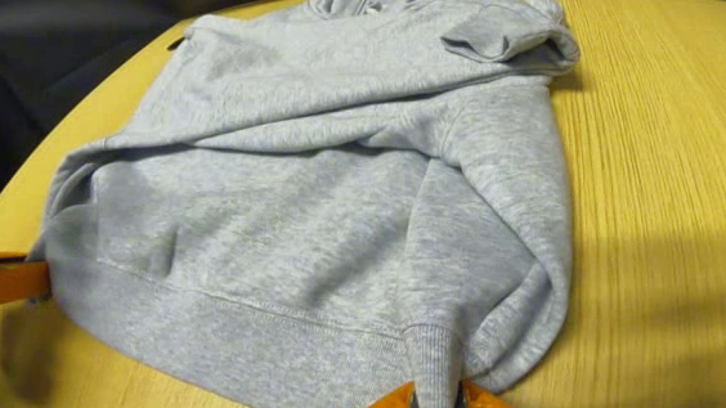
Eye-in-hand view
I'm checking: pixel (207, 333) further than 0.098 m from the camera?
yes
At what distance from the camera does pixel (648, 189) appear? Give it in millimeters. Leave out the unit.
170
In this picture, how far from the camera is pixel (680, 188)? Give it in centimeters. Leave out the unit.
16.5
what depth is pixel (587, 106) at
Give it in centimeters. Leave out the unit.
22.4
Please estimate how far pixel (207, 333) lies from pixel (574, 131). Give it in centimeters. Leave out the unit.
23.1
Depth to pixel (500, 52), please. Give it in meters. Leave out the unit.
0.231
